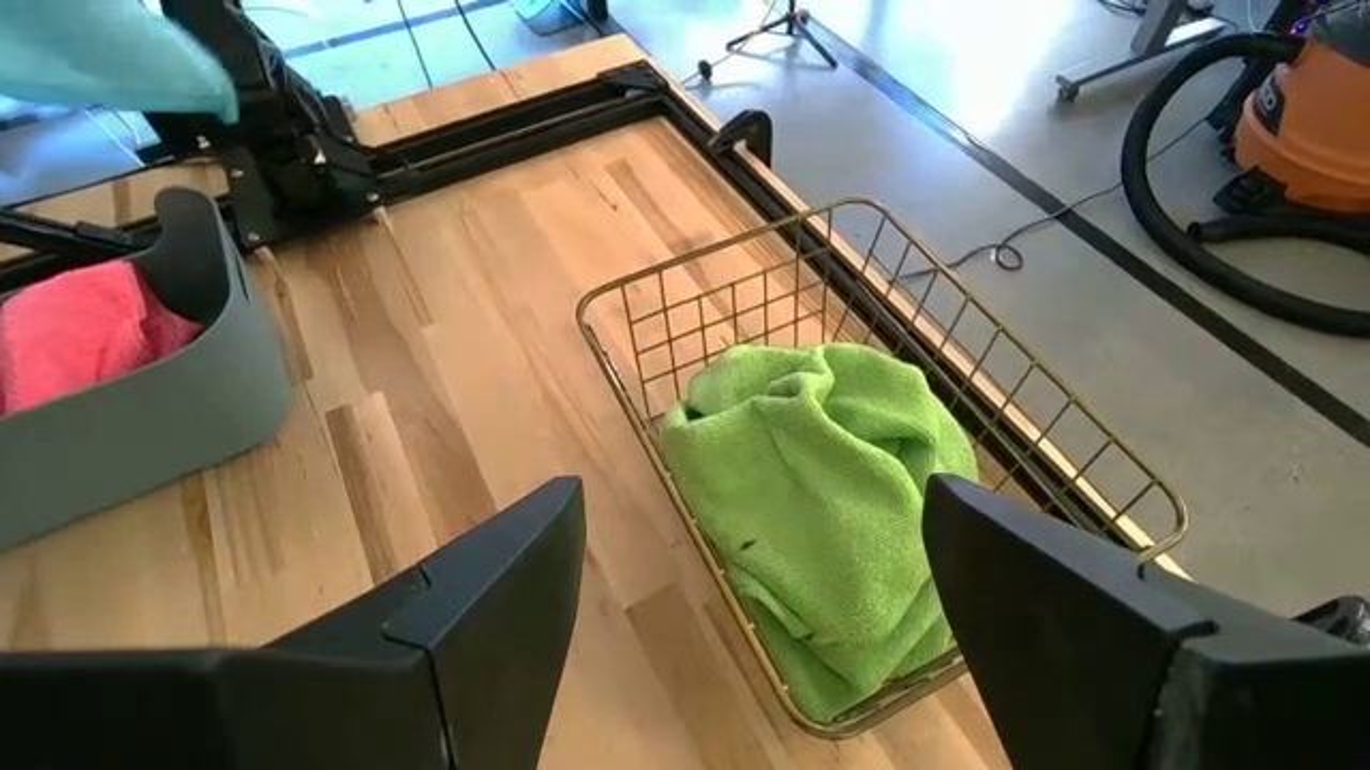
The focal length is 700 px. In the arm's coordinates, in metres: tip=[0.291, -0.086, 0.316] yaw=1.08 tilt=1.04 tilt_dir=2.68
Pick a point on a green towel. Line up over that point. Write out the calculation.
Green towel: at (810, 435)
Spot straight below the gripper: below the picture
Error right in the picture ≈ 0.038 m
Error up in the picture ≈ 0.155 m
Picture right, in the arm's axes = (cos(yaw), sin(yaw)) = (cos(1.08), sin(1.08)) = (0.471, 0.882)
Picture up, in the arm's axes = (-sin(yaw), cos(yaw)) = (-0.882, 0.471)
Move = error right · picture right + error up · picture up = 0.038 · (0.471, 0.882) + 0.155 · (-0.882, 0.471) = (-0.119, 0.107) m
Goal = tip + move = (0.291, -0.086) + (-0.119, 0.107) = (0.172, 0.021) m
Distance to move = √((-0.119)² + 0.107²) = 0.160 m
Lined up before moving (within 0.02 m)? 0.160 ≥ 0.02, so no
